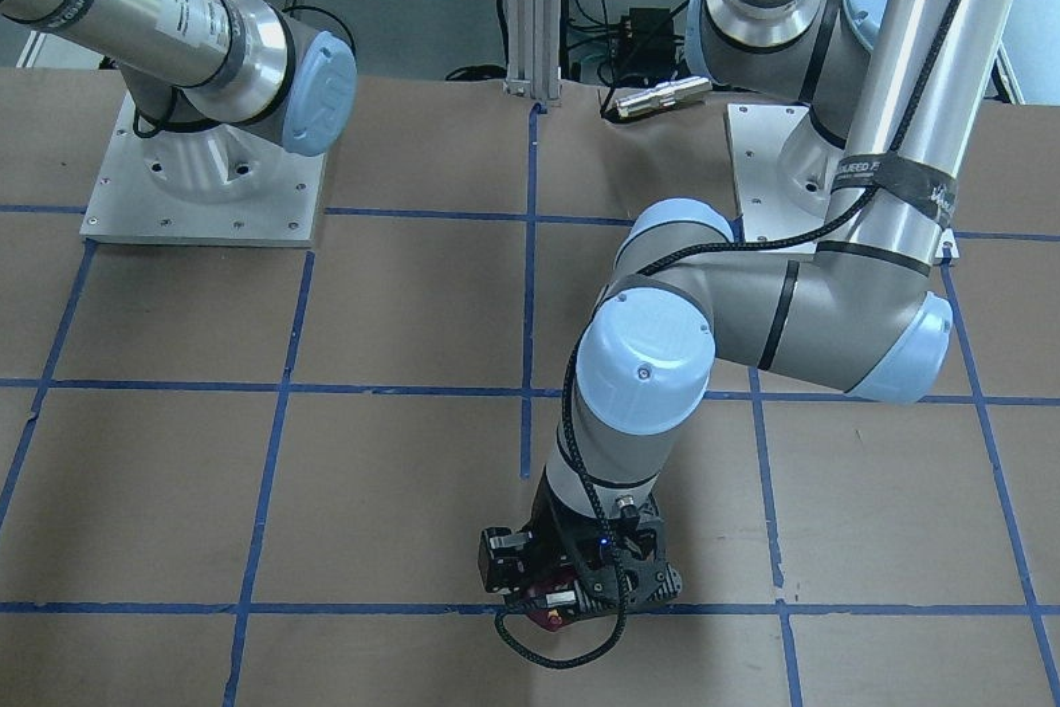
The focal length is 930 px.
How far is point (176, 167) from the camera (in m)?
1.030
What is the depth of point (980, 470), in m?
0.950
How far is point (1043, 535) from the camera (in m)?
0.912
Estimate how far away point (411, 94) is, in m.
1.182
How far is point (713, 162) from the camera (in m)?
1.150
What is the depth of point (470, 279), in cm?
103.8
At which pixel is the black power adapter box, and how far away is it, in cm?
(646, 42), 224.2 cm
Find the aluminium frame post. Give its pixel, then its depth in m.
(533, 55), 1.145 m
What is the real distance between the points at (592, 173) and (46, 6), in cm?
62.4
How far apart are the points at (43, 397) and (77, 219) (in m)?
0.244
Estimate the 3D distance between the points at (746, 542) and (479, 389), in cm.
31.5
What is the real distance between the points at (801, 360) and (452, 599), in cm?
41.3
